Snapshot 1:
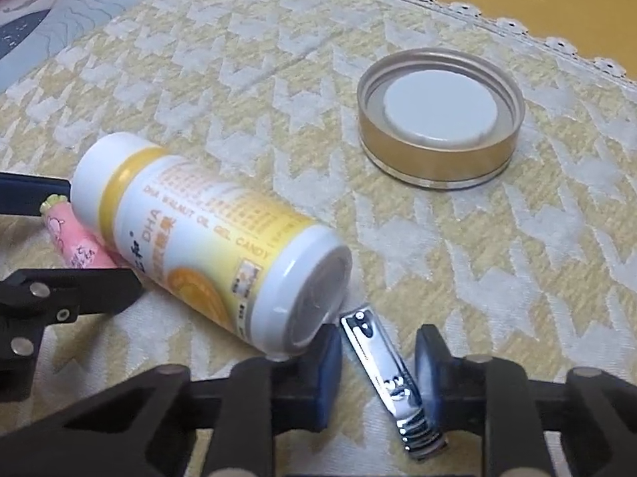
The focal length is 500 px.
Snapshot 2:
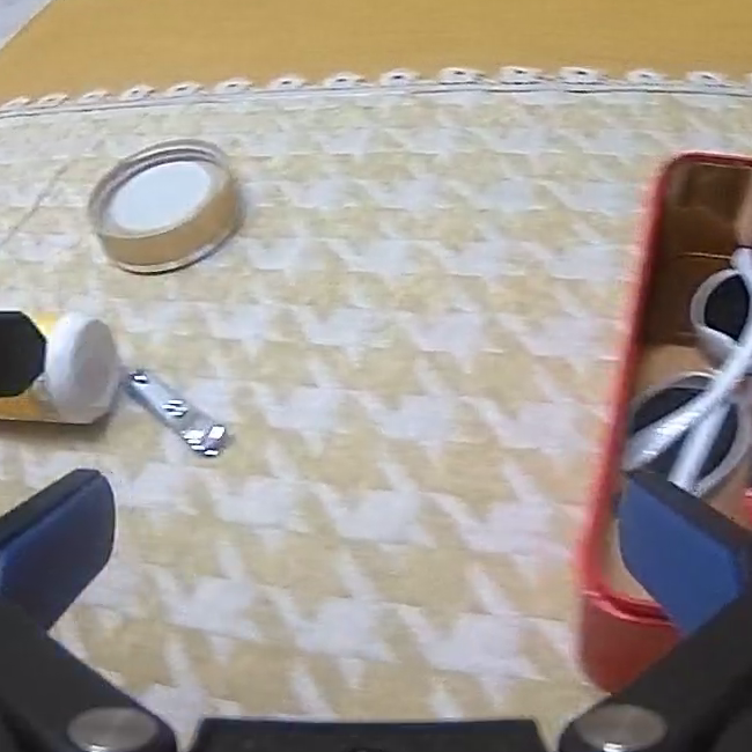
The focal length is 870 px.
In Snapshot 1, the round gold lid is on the right.
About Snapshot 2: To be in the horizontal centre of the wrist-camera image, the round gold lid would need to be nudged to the right.
